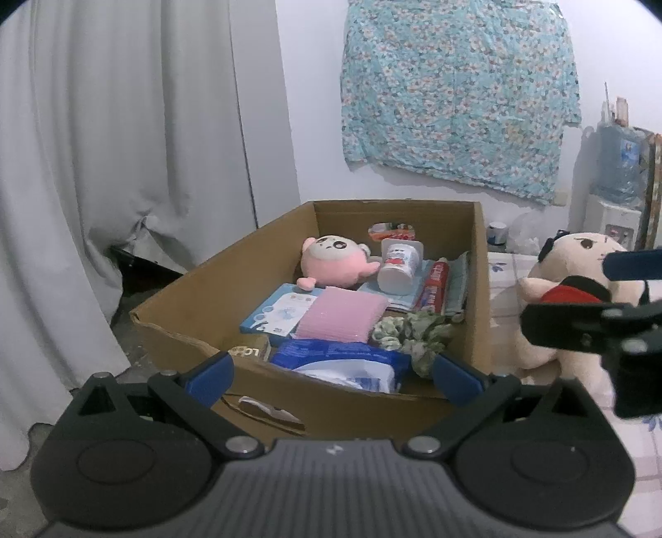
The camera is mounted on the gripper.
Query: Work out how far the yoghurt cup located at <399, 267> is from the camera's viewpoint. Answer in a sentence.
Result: It's roughly 40.6 cm from the lens.
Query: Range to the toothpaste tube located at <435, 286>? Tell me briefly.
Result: About 39.2 cm.
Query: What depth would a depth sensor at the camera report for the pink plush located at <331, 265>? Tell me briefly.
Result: About 43.5 cm.
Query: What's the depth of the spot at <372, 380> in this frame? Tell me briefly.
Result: Somewhere near 24.9 cm.
